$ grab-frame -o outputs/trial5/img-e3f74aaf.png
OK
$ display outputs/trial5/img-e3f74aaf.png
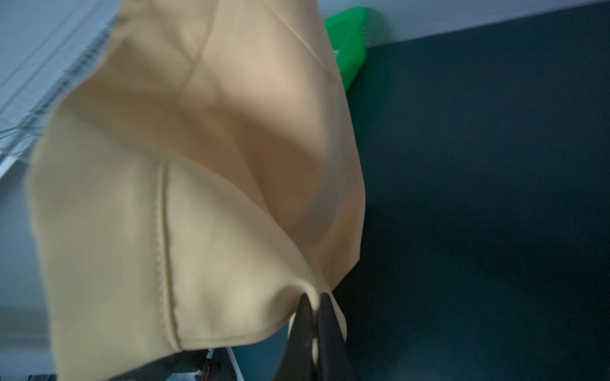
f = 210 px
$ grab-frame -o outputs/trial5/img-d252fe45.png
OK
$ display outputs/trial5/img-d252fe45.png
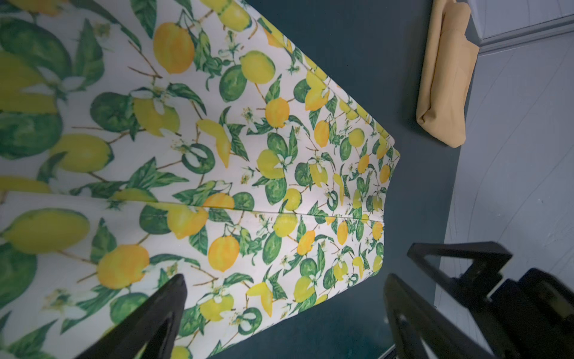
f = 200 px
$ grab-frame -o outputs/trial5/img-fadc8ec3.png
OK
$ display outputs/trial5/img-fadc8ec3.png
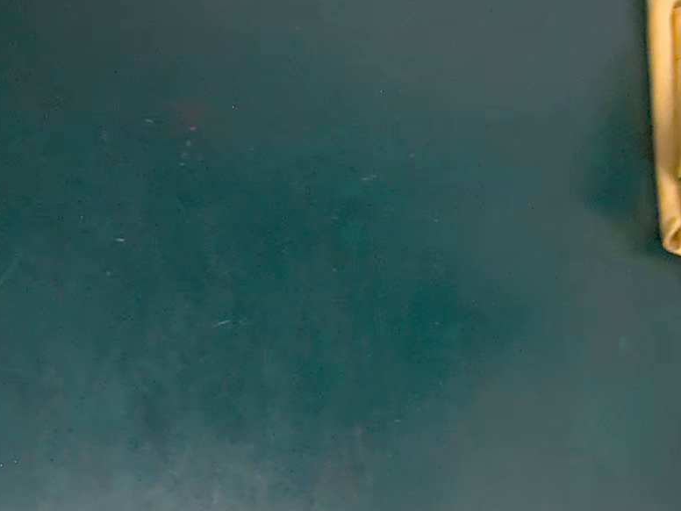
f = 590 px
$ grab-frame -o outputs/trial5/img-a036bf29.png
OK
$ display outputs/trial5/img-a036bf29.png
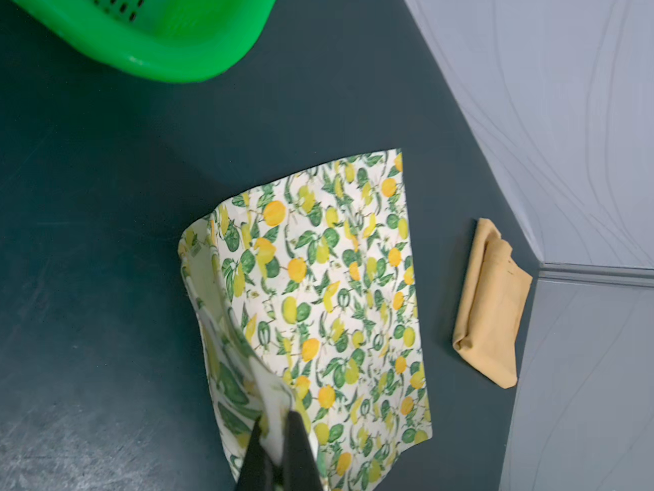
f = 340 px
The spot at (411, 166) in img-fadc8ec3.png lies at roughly 0.355 m from the camera.
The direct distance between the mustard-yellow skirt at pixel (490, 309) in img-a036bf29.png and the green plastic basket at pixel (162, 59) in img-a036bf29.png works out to 0.557 m.
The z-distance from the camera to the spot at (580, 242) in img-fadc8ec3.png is 0.423 m.
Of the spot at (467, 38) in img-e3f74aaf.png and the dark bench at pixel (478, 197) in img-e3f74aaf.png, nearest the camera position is the dark bench at pixel (478, 197) in img-e3f74aaf.png.
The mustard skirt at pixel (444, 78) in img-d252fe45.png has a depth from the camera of 0.321 m.
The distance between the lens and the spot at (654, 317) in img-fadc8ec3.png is 0.457 m.
